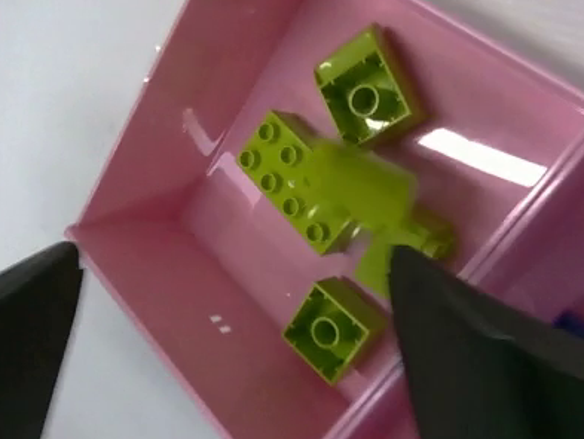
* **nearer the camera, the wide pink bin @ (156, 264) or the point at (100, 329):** wide pink bin @ (156, 264)
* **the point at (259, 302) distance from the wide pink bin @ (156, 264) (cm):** 5.5
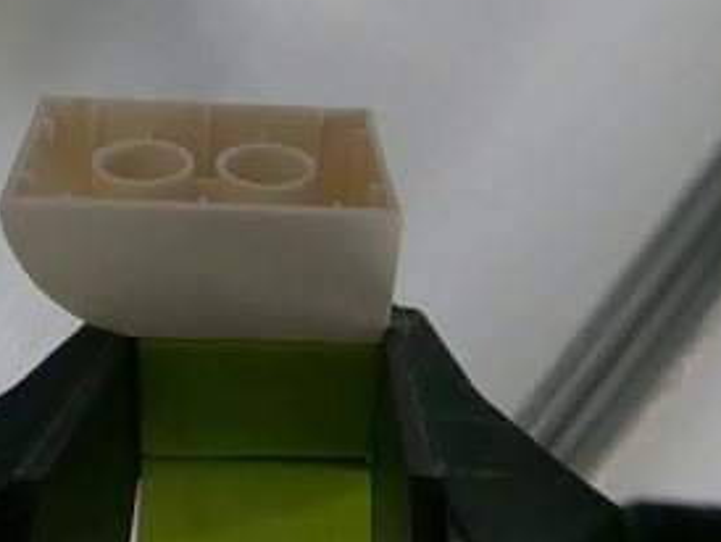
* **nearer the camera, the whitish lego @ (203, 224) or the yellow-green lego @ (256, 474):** whitish lego
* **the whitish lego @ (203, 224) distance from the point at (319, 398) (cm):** 3.0
